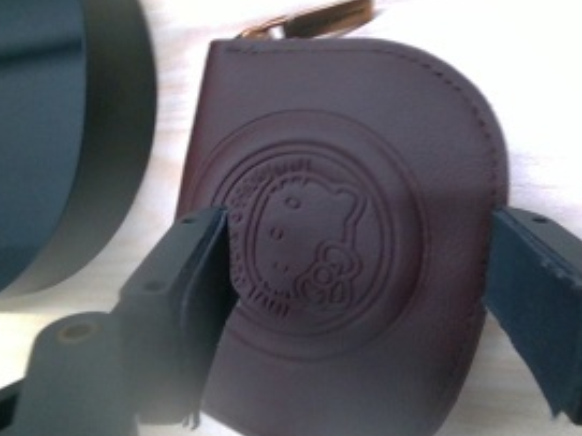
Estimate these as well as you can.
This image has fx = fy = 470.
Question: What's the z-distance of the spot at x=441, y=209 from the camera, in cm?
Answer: Its depth is about 10.6 cm.

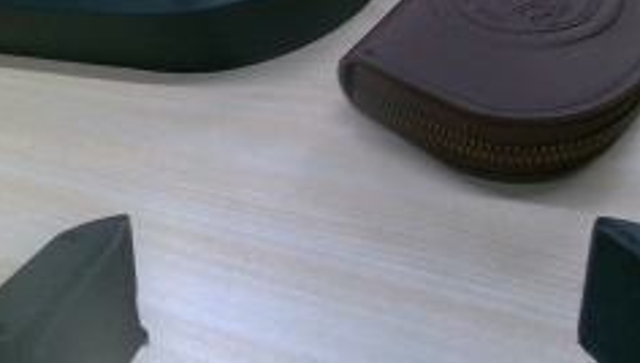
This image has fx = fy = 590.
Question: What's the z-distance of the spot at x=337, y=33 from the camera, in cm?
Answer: Its depth is about 24.2 cm.

